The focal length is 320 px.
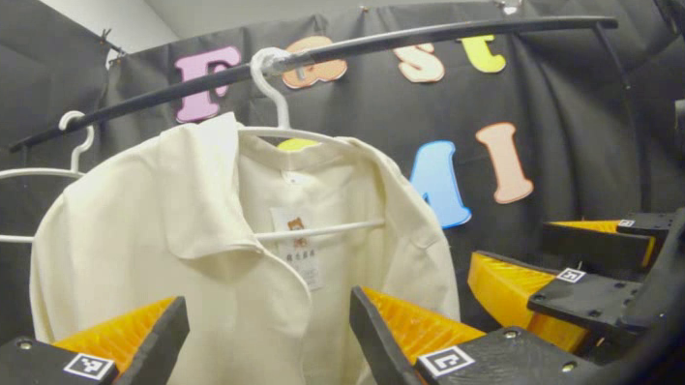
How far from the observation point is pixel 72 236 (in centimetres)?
13.6

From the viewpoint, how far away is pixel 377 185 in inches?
12.56

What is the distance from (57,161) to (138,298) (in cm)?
99.2

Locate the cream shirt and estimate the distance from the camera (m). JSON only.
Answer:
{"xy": [234, 311], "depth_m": 0.201}

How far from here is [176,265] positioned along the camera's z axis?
0.189 metres

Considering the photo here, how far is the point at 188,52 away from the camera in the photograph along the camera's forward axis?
1.052 meters

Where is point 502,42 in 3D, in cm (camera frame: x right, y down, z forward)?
(65.4, -58.0, 93.6)

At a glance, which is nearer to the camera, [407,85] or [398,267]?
[398,267]

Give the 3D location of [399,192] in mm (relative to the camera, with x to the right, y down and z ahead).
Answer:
(54, 2, 292)

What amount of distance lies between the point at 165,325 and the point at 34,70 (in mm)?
1184

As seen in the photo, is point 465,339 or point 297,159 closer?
point 465,339

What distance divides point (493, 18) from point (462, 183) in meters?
0.756

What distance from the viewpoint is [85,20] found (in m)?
0.993

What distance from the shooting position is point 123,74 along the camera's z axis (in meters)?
1.023

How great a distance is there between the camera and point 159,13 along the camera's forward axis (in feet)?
6.129

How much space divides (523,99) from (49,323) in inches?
47.47

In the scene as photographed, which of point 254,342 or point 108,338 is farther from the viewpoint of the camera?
point 254,342

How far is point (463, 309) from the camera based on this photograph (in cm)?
79.8
